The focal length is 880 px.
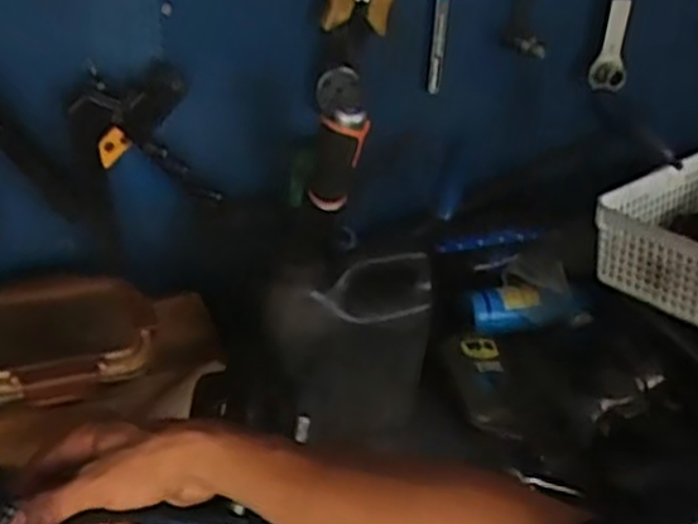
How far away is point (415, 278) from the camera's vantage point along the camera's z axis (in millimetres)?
682

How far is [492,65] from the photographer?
750 millimetres

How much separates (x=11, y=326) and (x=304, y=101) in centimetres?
28.8

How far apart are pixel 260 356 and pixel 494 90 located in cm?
31.6

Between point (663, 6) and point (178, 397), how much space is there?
54.9 centimetres

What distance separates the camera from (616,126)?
0.842 m

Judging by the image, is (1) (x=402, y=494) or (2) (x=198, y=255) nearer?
(1) (x=402, y=494)

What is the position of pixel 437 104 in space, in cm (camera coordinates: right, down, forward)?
(7.8, -13.8, 78.7)

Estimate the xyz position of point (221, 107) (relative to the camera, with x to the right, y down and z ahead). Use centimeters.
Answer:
(-9.9, -11.9, 69.0)

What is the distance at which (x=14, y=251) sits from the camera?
683mm

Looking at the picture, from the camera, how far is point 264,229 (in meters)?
0.739

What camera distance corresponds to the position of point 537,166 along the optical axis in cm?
87.4

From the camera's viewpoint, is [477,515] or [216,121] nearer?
[477,515]

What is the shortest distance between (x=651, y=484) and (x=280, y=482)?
334mm

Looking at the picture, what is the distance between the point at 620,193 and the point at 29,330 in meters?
0.542

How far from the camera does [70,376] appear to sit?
623 millimetres

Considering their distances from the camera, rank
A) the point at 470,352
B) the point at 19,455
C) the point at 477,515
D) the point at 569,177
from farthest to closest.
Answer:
the point at 569,177, the point at 470,352, the point at 19,455, the point at 477,515

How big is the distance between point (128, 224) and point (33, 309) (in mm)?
99

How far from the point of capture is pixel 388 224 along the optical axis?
0.815m

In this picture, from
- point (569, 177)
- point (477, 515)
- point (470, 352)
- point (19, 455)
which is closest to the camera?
point (477, 515)

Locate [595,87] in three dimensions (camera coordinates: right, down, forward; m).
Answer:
(0.224, -0.158, 0.818)

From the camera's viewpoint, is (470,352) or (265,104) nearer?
(265,104)

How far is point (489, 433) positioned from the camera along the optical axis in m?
0.761
